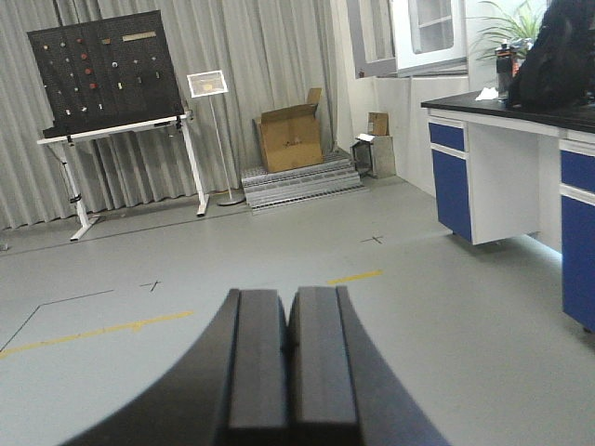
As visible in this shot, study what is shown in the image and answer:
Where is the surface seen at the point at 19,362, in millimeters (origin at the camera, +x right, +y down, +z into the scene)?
(-1189, 710, 2048)

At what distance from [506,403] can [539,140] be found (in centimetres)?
124.8

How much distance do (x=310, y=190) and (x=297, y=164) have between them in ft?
1.07

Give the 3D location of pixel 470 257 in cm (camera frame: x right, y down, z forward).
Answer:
(90.6, 27.5, 229.9)

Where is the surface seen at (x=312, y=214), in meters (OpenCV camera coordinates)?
(0.183, 0.087, 3.422)

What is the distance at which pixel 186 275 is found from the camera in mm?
2683

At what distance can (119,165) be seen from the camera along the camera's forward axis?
14.286ft

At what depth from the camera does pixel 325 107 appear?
4.49m

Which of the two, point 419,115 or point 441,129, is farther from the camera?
point 419,115

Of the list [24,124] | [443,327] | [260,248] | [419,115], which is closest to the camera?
[443,327]

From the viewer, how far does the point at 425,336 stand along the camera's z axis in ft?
5.68

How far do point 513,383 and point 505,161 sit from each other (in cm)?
105.3

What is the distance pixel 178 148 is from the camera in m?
4.39

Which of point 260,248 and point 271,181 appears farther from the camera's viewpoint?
point 271,181

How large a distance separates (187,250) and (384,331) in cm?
168.3

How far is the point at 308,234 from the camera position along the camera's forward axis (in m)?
3.01

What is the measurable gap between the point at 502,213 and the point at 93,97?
9.852 feet

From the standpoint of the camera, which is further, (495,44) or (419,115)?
(419,115)

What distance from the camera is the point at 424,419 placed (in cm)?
7.6

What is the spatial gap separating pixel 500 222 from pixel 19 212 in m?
4.21

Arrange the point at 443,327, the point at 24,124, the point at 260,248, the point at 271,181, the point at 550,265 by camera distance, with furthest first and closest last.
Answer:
1. the point at 24,124
2. the point at 271,181
3. the point at 260,248
4. the point at 550,265
5. the point at 443,327

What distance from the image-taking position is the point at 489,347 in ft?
5.30

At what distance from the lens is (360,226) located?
300.8 cm
